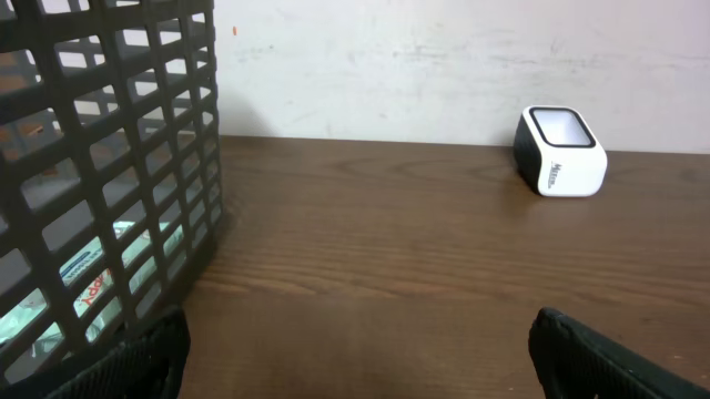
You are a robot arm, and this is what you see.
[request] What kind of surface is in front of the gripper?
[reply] It is a brown tabletop with a wood grain look, set against a white wall.
[request] How much more depth does the scanner at <560, 150> have than the basket wall at <111, 166> (inches)?
[reply] 10.2
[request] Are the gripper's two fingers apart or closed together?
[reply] The gripper's fingers are wide apart.
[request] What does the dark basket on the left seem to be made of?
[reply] Plastic
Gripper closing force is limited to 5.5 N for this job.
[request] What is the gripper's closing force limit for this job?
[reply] 5.5 N
